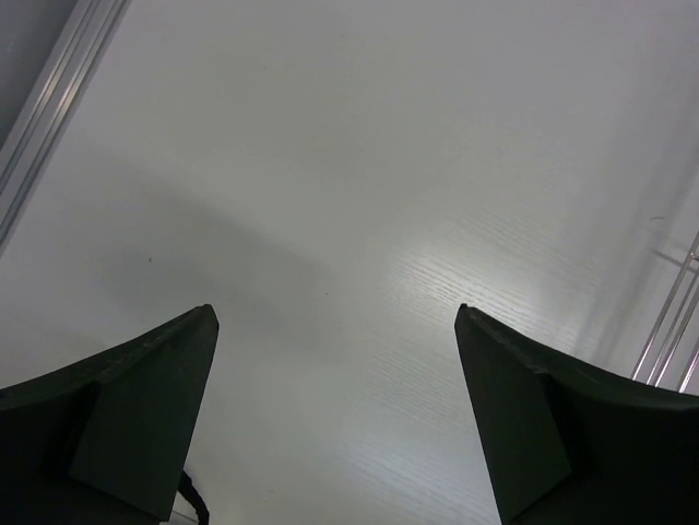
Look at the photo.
**Question:** Am I right that the point at (427, 31) is closer to the camera than the point at (499, 406), or not?
**Answer:** No

**Question:** Find the depth of the point at (437, 146).
**Answer:** I'd say 13.5in.

**Question:** In this picture, how far from the camera is the point at (56, 268)?
**Answer:** I'd estimate 13.0in.

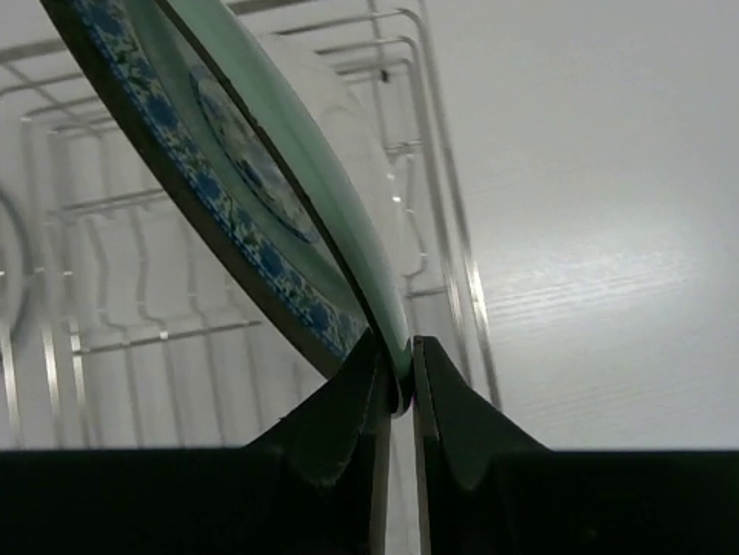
**Question:** Find the depth of the point at (564, 87).
**Answer:** I'd say 17.5in.

**Question:** In this picture, how far from the camera is the point at (672, 94)?
**Answer:** I'd estimate 17.1in.

